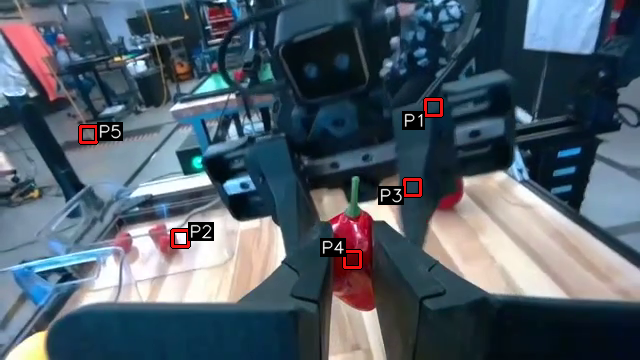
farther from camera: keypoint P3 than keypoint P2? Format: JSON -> {"answer": false}
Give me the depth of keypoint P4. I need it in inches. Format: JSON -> {"answer_in": 3.9}
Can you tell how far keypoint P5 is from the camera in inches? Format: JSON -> {"answer_in": 167.5}
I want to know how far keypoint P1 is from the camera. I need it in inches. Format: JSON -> {"answer_in": 6.3}
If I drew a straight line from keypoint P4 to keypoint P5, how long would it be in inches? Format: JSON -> {"answer_in": 206.0}
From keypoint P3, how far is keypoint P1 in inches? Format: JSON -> {"answer_in": 1.7}
